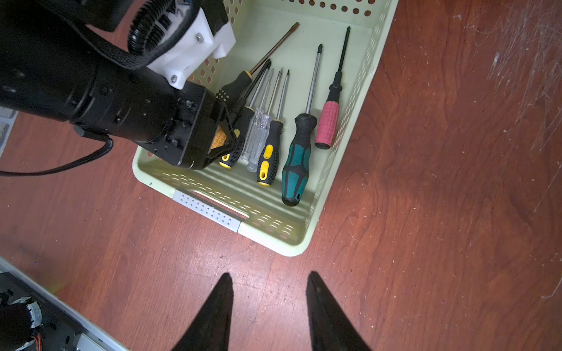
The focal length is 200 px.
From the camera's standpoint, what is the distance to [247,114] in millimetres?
276

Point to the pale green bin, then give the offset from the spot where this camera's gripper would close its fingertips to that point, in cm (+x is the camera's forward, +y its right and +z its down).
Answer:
[273, 230], offset (10.0, -0.2, 0.2)

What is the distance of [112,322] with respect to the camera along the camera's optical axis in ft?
0.98

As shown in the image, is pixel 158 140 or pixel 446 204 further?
pixel 446 204

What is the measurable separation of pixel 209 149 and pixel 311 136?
135mm

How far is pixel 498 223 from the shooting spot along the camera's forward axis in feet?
0.71

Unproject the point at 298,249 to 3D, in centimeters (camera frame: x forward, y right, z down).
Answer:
(17.3, 2.1, 6.2)

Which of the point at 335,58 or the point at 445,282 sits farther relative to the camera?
the point at 335,58

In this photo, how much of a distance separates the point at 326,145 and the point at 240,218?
13.4cm

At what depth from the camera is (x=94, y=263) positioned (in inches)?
12.47

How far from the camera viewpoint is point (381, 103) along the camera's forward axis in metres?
0.25

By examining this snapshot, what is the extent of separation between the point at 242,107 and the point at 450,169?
27.0 cm

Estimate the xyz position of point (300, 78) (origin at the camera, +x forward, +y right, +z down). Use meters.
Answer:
(0.277, 0.036, -0.125)

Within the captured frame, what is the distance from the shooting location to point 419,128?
0.793 feet

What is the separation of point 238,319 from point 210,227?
12.0 cm

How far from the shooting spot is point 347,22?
0.27m

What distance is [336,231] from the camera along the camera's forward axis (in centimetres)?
24.7

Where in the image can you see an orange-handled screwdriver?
(219, 138)
